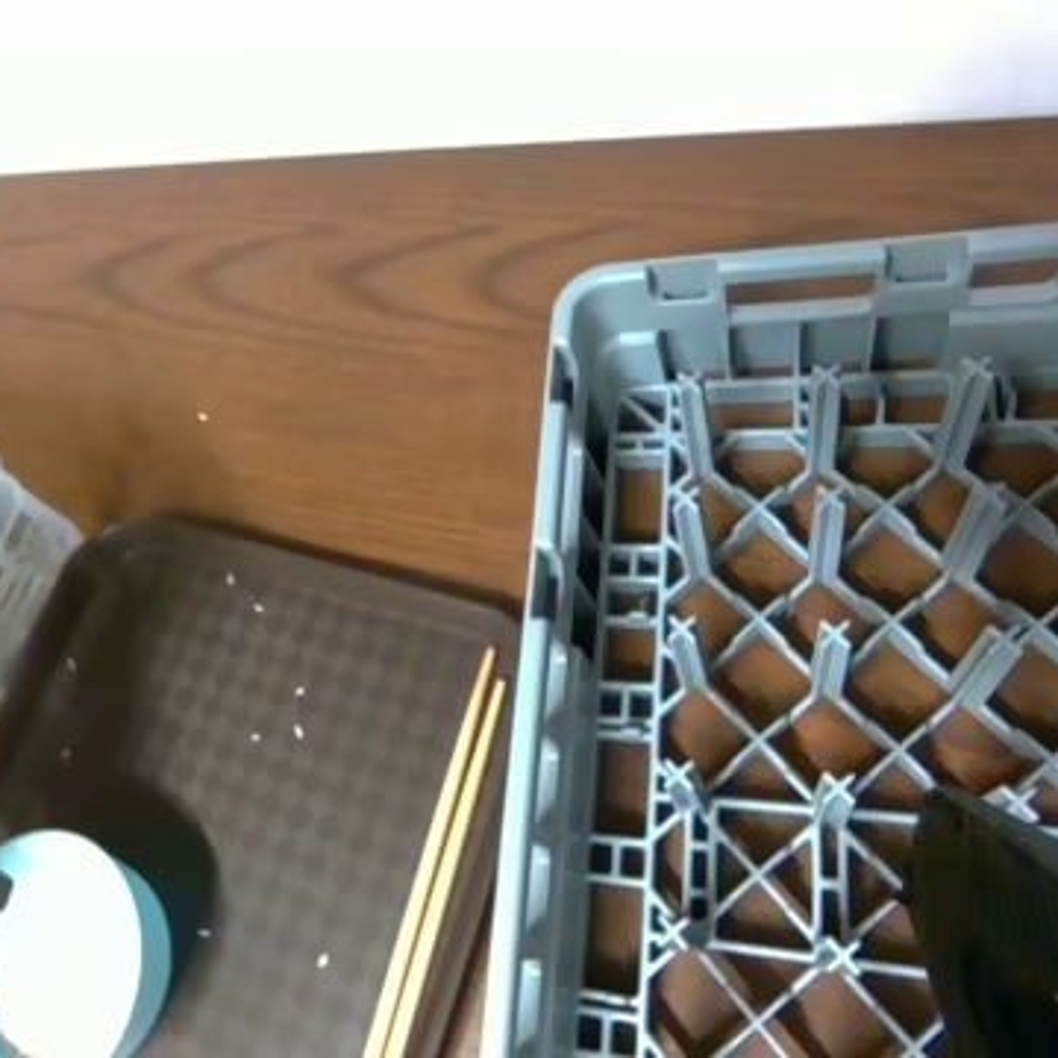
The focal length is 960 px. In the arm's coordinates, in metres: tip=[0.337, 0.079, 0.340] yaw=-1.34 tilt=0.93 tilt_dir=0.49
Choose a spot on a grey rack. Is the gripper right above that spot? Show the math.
Grey rack: pixel (950, 545)
Spot straight below the gripper: (702, 962)
Gap right in the picture ≈ 0.121 m
Gap up in the picture ≈ 0.157 m
Picture right, in the arm's axes = (cos(yaw), sin(yaw)) = (cos(-1.34), sin(-1.34)) = (0.229, -0.973)
Picture up, in the arm's axes = (-sin(yaw), cos(yaw)) = (0.973, 0.229)
Move = gap right × picture right + gap up × picture up = 0.121 × (0.229, -0.973) + 0.157 × (0.973, 0.229) = (0.180, -0.082) m
Target = tip + move = (0.337, 0.079) + (0.180, -0.082) = (0.517, -0.003) m
Length of the move = √(0.180² + (-0.082)²) = 0.198 m
Lined up (within 0.02 m)? 0.198 ≥ 0.02, so no
